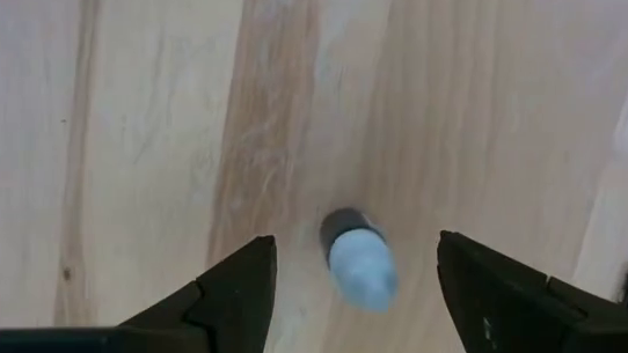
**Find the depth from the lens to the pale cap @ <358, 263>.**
93 millimeters

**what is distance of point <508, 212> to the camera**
143 millimeters

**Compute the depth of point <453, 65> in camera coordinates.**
132 millimeters

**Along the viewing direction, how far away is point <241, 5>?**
122 millimeters

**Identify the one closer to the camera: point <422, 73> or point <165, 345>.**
point <165, 345>

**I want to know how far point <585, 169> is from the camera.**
143 millimeters

